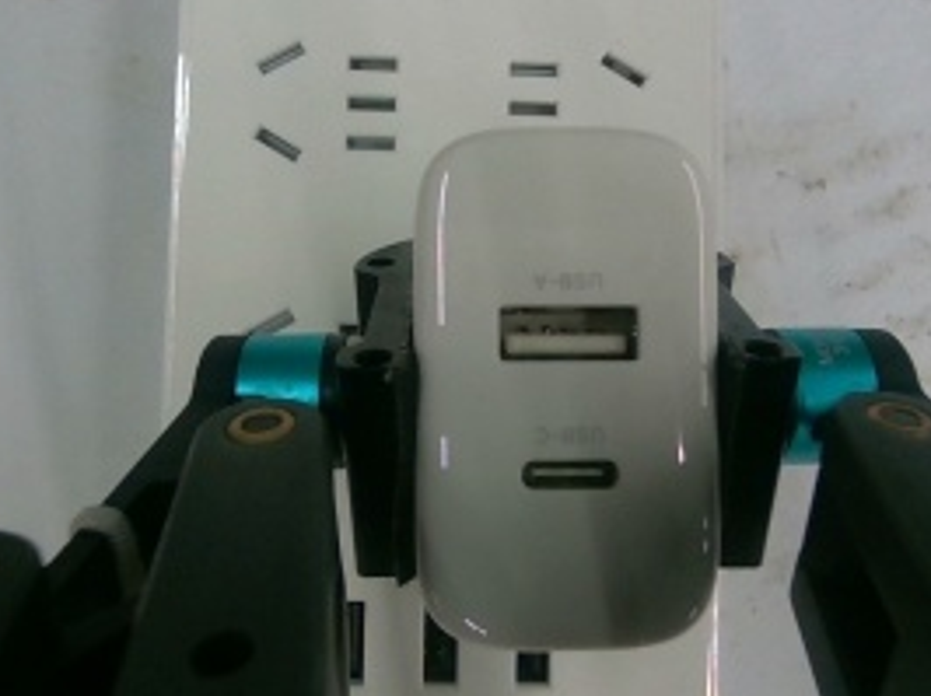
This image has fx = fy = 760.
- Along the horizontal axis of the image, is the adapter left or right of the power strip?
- Right
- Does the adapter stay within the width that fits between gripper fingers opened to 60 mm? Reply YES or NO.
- YES
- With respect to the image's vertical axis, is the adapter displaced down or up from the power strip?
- Down
